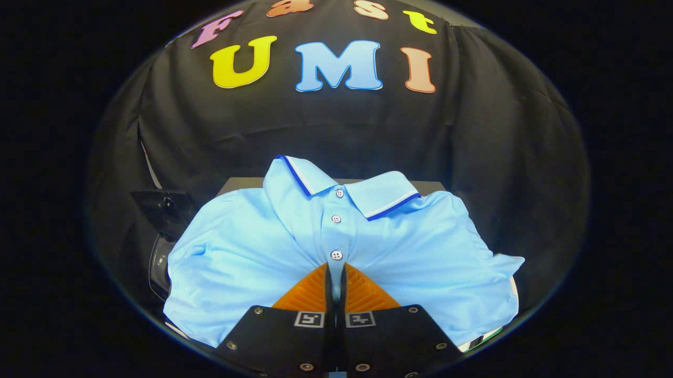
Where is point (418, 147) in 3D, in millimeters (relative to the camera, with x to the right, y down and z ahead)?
(408, -240, 773)

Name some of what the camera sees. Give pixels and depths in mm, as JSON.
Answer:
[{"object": "light blue polo shirt", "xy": [251, 251], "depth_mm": 152}]

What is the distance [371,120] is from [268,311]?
2.599 ft

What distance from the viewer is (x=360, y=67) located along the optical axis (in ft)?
1.792

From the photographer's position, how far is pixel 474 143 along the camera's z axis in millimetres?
548

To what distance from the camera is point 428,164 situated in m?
0.816

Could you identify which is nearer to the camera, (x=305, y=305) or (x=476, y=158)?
(x=305, y=305)

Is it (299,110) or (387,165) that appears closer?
(299,110)

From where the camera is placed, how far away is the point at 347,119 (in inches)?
27.86

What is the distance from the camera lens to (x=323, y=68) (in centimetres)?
55.5

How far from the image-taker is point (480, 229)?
1.801 ft

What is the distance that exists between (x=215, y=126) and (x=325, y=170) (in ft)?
2.036

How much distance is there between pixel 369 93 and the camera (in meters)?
0.622

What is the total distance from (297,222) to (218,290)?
0.124 m

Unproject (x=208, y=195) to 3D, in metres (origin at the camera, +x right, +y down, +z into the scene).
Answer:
(-0.727, 0.036, 0.789)

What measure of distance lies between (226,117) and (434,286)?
36.05 inches

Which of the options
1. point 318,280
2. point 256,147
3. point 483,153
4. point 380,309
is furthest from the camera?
point 256,147

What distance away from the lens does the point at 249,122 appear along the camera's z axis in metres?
0.660
